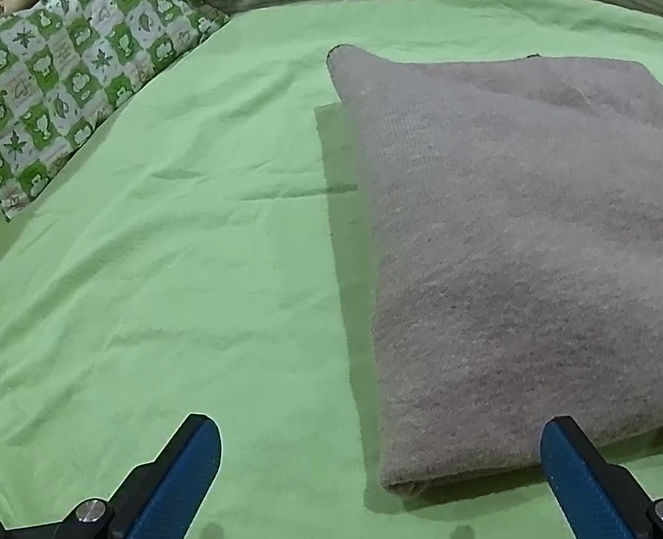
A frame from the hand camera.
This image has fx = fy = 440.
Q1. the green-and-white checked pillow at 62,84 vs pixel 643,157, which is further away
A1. the green-and-white checked pillow at 62,84

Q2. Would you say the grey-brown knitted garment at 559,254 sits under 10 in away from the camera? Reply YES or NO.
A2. YES

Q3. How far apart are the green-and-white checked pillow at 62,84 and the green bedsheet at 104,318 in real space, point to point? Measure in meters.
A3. about 0.347 m

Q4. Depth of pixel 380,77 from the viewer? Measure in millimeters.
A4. about 291 mm

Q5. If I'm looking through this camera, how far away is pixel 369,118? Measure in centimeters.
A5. about 26.4 cm

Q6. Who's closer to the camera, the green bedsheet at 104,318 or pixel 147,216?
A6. the green bedsheet at 104,318

